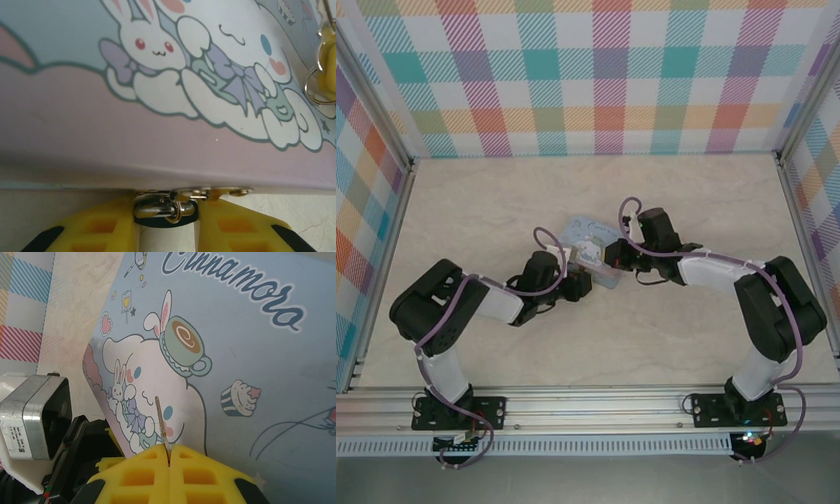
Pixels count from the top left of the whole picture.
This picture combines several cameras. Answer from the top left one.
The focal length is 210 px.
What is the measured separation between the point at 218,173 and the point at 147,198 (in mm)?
34

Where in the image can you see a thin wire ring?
[314,86]

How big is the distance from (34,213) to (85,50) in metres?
0.069

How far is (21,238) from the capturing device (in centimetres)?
7.5

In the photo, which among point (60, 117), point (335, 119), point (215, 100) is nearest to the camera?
point (60, 117)

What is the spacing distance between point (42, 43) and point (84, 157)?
0.025 metres

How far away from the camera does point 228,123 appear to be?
0.060 meters

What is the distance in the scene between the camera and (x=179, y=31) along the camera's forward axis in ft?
0.205

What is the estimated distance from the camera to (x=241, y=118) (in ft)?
0.206

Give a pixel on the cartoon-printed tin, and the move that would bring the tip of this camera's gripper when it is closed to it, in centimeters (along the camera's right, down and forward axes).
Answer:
[78, 120], offset (-1.8, -3.6, -5.3)

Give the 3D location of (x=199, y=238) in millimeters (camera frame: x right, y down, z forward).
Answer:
(12, 40, 73)

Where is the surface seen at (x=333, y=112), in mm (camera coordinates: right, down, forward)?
(70, -6, 85)

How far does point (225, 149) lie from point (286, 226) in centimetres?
3.3

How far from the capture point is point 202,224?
2.74 inches

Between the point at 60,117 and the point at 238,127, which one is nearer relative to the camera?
the point at 60,117

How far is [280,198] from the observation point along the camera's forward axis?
17.1cm

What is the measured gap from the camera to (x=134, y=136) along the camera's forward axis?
0.045 m

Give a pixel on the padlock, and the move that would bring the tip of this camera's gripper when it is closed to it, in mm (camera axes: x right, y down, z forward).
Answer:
(157, 209), offset (-3, -5, -19)

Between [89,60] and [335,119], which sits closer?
[89,60]

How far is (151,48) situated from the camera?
0.181ft
